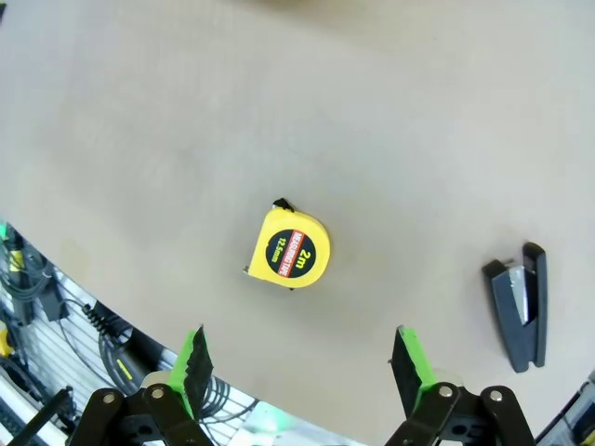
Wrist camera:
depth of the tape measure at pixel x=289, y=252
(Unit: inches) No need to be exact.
~10 in.
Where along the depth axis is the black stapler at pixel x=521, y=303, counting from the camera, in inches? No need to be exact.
~9 in.
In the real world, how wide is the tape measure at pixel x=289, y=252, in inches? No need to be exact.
~2 in.
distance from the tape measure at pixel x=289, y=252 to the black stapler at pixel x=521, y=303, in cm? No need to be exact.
~20 cm.
